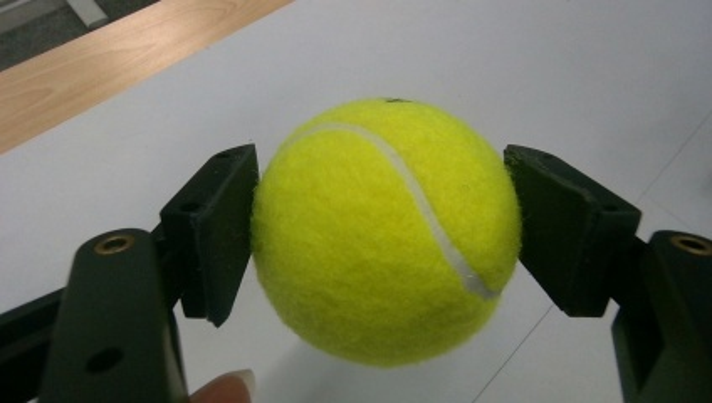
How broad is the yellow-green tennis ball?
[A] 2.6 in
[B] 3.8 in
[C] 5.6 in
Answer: [A] 2.6 in
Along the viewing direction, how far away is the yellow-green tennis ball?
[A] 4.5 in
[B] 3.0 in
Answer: [B] 3.0 in
